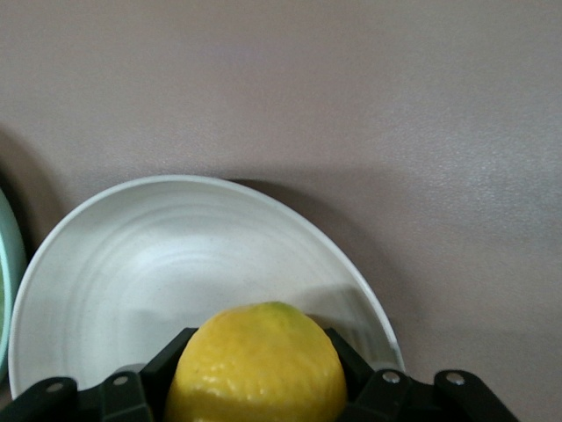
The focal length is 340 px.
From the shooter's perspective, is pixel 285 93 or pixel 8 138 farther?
pixel 8 138

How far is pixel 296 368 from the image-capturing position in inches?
4.31

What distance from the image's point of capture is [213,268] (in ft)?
0.56

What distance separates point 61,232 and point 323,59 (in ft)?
0.49

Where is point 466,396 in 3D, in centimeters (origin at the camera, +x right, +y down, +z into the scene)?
(5.1, 5.1, 9.4)

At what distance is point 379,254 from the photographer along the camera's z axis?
0.515ft

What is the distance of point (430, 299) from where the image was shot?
153 millimetres

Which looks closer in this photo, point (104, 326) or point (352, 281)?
point (352, 281)

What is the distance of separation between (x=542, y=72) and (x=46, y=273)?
24.7 centimetres

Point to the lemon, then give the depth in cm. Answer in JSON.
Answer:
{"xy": [256, 362], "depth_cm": 10.9}

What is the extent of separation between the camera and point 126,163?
0.18m

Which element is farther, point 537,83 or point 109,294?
point 109,294

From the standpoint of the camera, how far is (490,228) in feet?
0.48

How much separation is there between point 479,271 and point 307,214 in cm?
8.0

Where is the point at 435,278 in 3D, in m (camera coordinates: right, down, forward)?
(0.069, 0.030, 0.152)

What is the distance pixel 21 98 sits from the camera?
19.6 cm

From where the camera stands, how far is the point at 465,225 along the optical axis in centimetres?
14.7

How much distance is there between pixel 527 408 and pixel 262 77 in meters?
0.19
